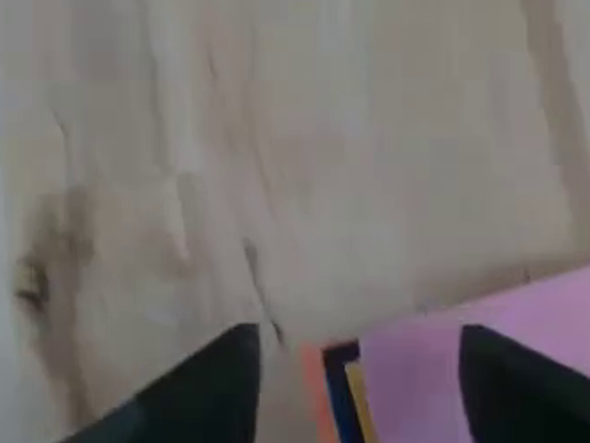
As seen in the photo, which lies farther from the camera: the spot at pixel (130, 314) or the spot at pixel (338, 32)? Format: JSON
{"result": "spot at pixel (338, 32)"}
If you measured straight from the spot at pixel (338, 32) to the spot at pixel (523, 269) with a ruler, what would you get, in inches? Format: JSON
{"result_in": 2.9}
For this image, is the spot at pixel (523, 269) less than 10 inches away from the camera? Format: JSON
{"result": true}
